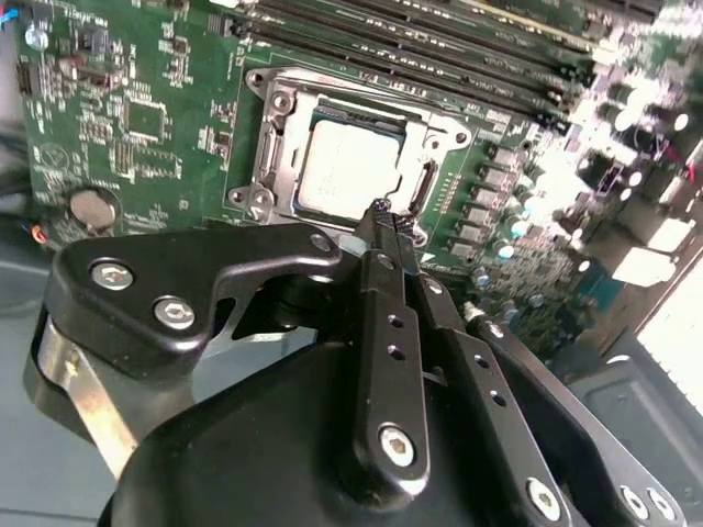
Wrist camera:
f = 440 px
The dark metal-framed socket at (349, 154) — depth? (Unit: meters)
Approx. 0.195 metres.
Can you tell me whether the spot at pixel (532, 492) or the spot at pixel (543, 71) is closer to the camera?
The spot at pixel (532, 492).
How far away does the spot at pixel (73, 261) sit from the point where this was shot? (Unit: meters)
Approx. 0.070 metres.
